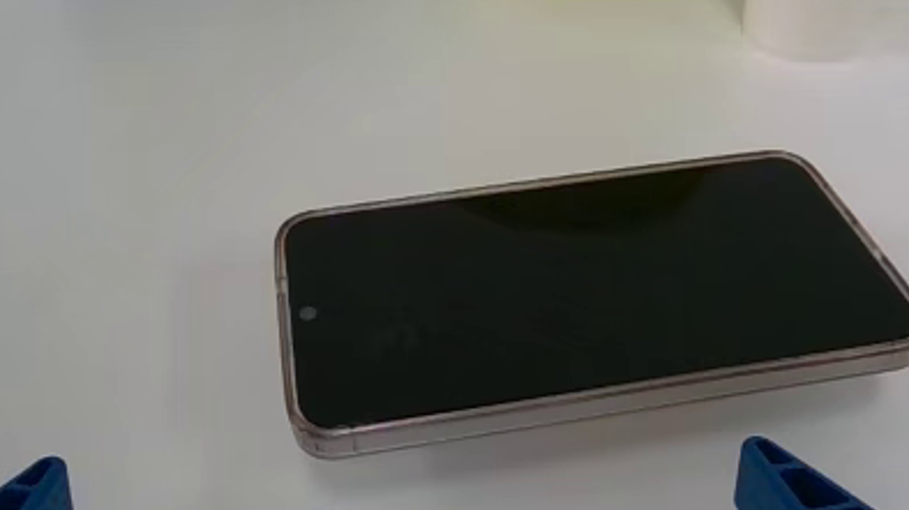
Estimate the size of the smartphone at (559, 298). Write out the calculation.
Actual size ≈ 16.3 cm
Endpoints: (282, 342), (876, 248)
Size in pixels = √((876 - 282)² + (342 - 248)²) = 601 px
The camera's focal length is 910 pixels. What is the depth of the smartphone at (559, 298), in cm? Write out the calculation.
Depth = focal length × actual size / size in pixels = 910 × 16.3 / 601 = 24.7 cm
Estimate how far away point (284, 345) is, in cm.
22.9
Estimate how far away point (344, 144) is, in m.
0.356
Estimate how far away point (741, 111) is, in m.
0.361
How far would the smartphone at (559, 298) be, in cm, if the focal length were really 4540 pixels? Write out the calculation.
Depth = focal length × actual size / size in pixels = 4540 × 16.3 / 601 = 123.1 cm
